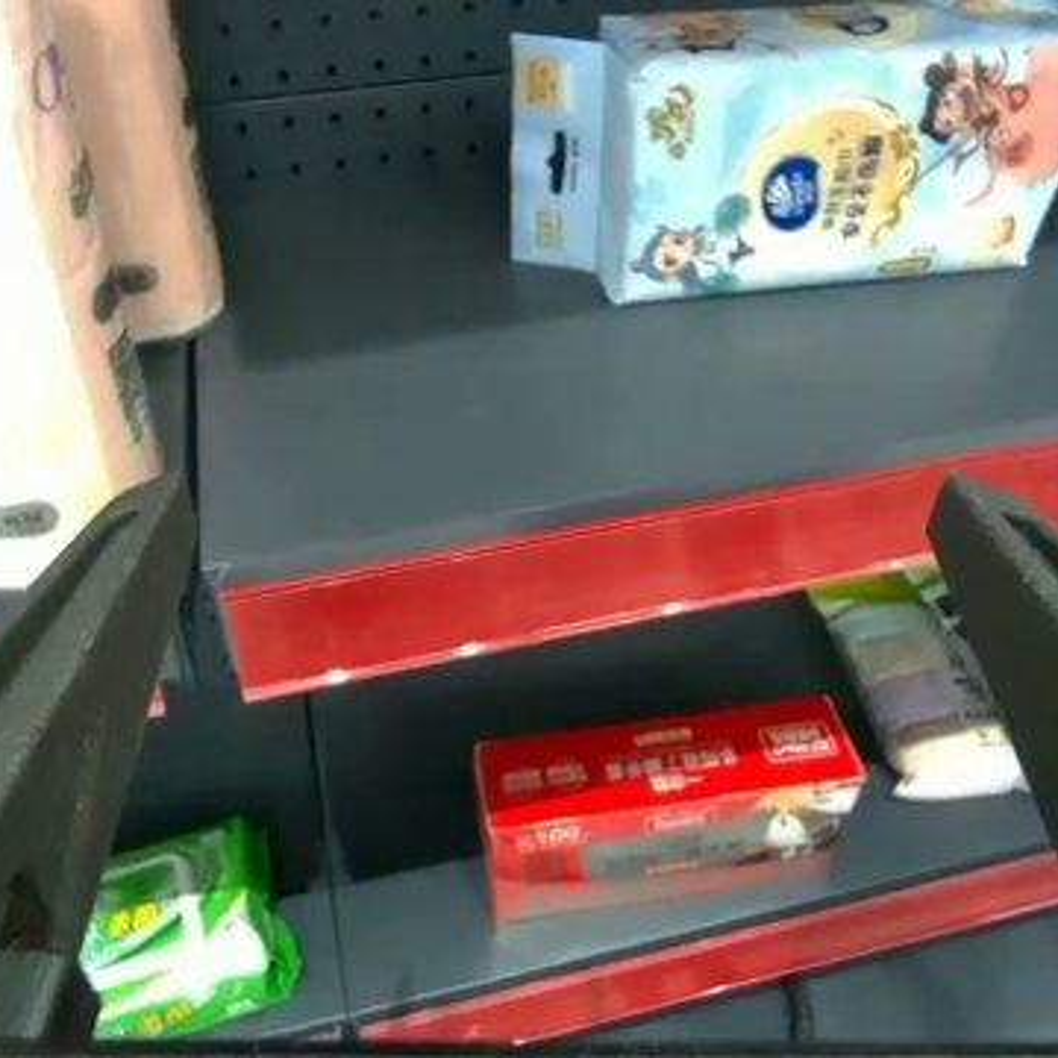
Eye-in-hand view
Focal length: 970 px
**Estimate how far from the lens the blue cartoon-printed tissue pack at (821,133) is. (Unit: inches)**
15.5 in.

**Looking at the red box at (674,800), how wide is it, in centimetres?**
11.7 cm.

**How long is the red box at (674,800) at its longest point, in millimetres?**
236 mm.

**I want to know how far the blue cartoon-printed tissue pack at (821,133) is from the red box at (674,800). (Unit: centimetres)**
37.9 cm.

